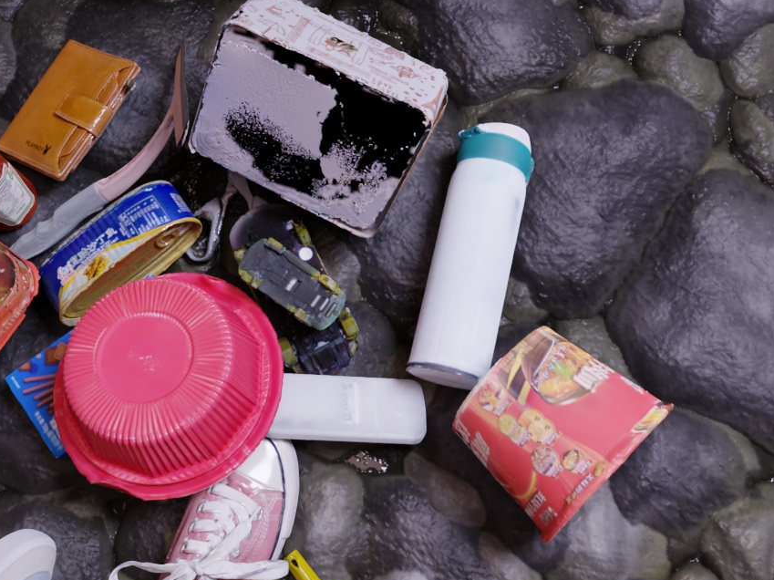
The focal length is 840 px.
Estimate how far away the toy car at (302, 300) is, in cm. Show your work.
Edge pixels: (252, 209), (337, 373)
Actual span across the view ≈ 15.8 cm
Span in the image = sqrt((337 - 252)^2 + (373 - 209)^2) = 185 px
Distance from the camera = focal length * actual span / span in the image = 840 * 15.8 / 185 = 71.7 cm
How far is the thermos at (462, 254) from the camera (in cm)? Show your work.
Edge pixels: (503, 123), (445, 385)
Actual span across the view ≈ 22.5 cm
Span in the image = sqrt((503 - 445)^2 + (385 - 123)^2) = 268 px
Distance from the camera = focal length * actual span / span in the image = 840 * 22.5 / 268 = 70.5 cm
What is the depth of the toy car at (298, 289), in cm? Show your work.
Edge pixels: (245, 249), (339, 316)
Actual span across the view ≈ 9.3 cm
Span in the image = sqrt((339 - 245)^2 + (316 - 249)^2) = 115 px
Distance from the camera = focal length * actual span / span in the image = 840 * 9.3 / 115 = 67.9 cm
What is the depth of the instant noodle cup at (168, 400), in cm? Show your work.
Edge pixels: (54, 386), (283, 386)
Actual span across the view ≈ 17.9 cm
Span in the image = 283 - 54 = 229 px
Distance from the camera = focal length * actual span / span in the image = 840 * 17.9 / 229 = 65.7 cm
